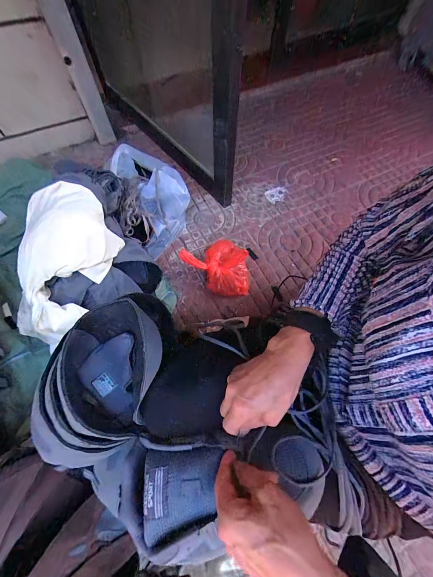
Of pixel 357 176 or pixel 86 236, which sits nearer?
pixel 86 236

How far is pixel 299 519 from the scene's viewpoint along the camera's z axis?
0.671ft

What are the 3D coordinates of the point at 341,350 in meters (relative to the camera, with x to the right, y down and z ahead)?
(0.171, 0.085, 0.342)

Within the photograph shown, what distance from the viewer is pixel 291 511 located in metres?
0.210

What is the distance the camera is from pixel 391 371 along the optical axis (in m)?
0.212

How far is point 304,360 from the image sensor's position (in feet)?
0.906

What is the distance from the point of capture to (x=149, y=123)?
111.0cm

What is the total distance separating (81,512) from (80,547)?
1.65 inches

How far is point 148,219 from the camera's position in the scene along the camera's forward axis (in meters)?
0.878

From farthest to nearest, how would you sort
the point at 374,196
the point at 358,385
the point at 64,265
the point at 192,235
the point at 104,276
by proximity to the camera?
1. the point at 374,196
2. the point at 192,235
3. the point at 104,276
4. the point at 64,265
5. the point at 358,385

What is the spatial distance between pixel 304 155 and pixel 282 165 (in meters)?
0.165

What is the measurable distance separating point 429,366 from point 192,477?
253 mm

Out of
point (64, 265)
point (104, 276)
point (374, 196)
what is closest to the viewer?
point (64, 265)

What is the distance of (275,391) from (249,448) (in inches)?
3.17

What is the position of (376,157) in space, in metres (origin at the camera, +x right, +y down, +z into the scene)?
(0.785, -0.643, 1.223)

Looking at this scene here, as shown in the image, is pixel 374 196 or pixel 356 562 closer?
pixel 356 562

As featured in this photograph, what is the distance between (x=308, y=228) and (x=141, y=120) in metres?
0.874

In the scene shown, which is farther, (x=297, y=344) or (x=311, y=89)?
(x=311, y=89)

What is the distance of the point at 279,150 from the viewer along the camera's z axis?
121.0cm

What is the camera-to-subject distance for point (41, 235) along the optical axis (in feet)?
1.980

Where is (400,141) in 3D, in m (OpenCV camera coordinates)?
(0.990, -0.793, 1.343)

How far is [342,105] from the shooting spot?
1207 mm

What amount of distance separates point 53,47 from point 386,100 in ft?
4.737
